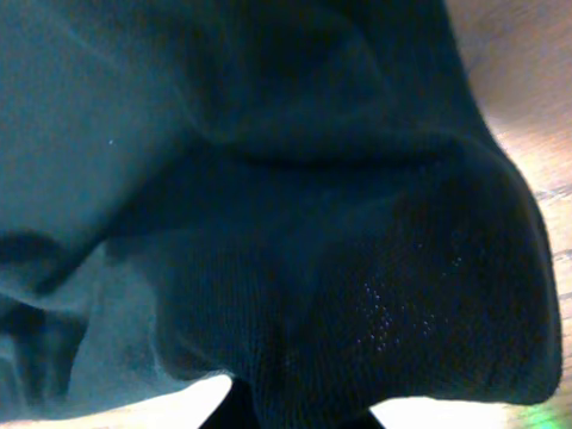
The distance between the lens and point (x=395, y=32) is 104 millimeters.
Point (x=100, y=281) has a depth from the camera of 156 millimeters.
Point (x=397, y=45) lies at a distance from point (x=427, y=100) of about 17 millimeters.
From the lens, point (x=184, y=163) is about 133 millimeters away.
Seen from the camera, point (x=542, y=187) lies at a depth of 113 millimeters.
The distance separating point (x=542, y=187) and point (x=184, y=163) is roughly 114 millimeters.
